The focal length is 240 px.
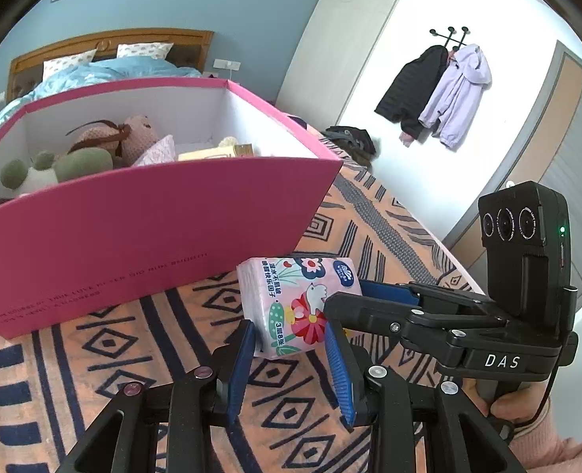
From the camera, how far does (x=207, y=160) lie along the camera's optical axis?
0.11m

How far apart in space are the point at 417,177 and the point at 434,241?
3.879 ft

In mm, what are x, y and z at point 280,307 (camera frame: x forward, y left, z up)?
(117, 5, -35)

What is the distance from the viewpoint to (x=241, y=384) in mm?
78

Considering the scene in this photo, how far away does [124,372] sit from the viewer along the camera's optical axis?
4.35 inches

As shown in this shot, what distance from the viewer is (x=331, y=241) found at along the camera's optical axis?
27.8 centimetres

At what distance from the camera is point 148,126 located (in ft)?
0.77

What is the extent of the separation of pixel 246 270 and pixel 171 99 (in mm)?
276

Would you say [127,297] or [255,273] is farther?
[127,297]

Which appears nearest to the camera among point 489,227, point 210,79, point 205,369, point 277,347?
point 205,369

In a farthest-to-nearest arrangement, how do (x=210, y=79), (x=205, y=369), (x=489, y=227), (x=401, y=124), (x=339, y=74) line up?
(x=339, y=74) > (x=401, y=124) > (x=210, y=79) > (x=489, y=227) > (x=205, y=369)

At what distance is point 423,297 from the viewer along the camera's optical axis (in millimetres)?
157

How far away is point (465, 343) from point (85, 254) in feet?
0.62

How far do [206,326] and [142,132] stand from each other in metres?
0.22

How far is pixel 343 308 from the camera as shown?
119 mm

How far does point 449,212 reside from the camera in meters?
1.23

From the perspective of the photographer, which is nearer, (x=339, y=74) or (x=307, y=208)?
(x=307, y=208)

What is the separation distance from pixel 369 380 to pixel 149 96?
35.1 centimetres

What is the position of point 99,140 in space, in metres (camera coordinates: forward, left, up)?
(0.178, 0.194, 0.106)

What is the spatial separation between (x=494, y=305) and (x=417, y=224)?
0.970ft

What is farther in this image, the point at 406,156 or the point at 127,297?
the point at 406,156

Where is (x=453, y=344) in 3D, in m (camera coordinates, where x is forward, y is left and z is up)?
(0.077, -0.067, -0.042)

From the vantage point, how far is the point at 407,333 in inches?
3.95
